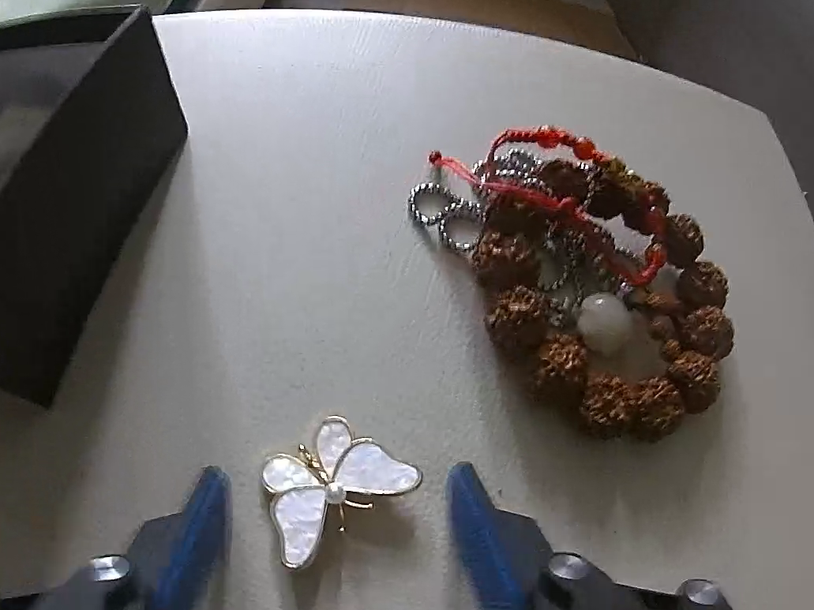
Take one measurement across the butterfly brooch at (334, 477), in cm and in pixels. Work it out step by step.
Actual size ≈ 3.3 cm
Edges: (272, 521), (380, 446)
Apparent size = √((380 - 272)² + (521 - 446)²) = 131 px
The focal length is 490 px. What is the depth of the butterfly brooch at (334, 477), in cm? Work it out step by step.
Distance from the camera = focal length × actual size / apparent size = 490 × 3.3 / 131 = 12.3 cm
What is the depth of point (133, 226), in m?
0.146
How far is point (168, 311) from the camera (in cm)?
13.9
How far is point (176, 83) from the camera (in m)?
0.175
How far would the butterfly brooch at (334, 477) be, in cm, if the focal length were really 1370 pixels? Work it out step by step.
Distance from the camera = focal length × actual size / apparent size = 1370 × 3.3 / 131 = 34.5 cm
